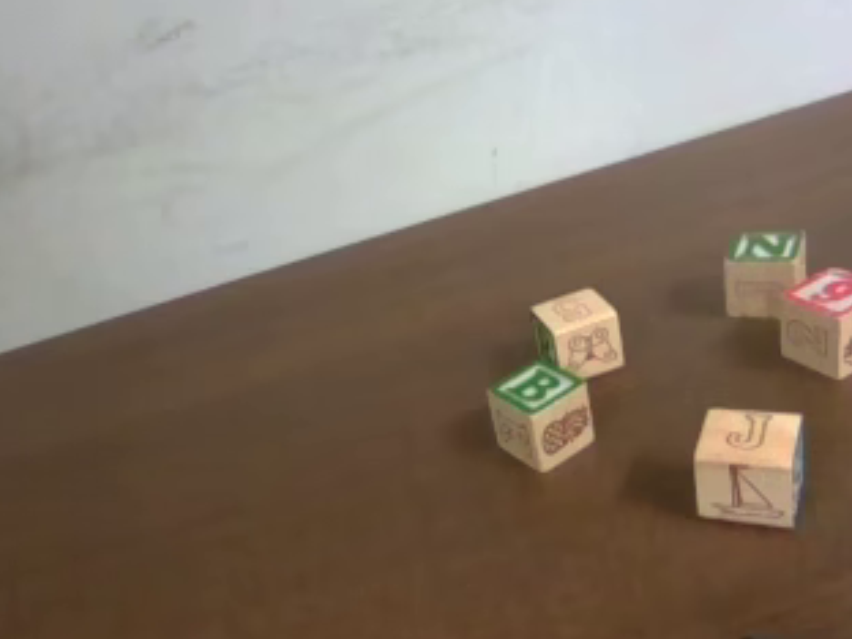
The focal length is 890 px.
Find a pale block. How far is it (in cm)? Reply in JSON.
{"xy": [749, 441], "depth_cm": 30.4}
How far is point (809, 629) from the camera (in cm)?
27.2
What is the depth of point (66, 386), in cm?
57.1
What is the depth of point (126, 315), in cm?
64.1
